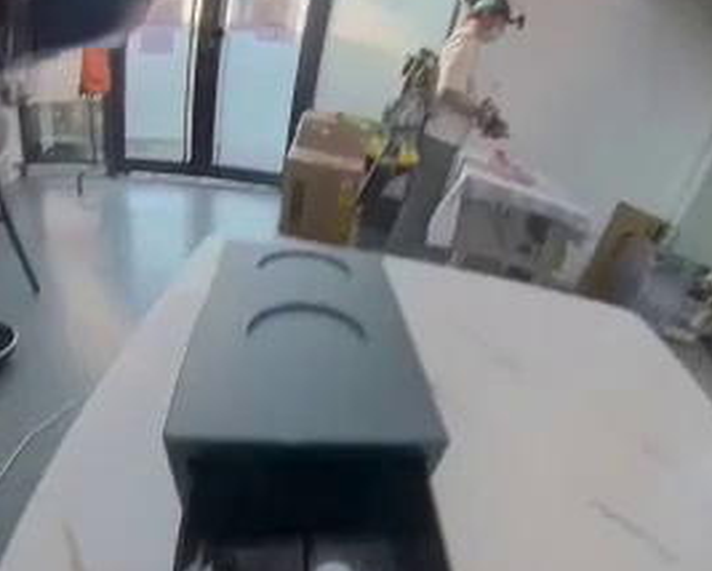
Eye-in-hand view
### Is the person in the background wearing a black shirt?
No, the shirt is light-coloured.

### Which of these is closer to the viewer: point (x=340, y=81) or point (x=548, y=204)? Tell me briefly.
Point (x=548, y=204), I think.

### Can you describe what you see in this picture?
A dark grey box with an open drawer sits on a white table, while a person stands at another table in the background near cardboard boxes and glass doors.

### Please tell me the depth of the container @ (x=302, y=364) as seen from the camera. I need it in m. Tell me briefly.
Somewhere near 0.25 m.

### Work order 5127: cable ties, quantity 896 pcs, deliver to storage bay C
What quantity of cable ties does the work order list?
896 pcs

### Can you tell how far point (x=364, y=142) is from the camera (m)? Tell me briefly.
3.01 m, roughly.

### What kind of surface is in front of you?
It is a white tabletop with faint grey marks.

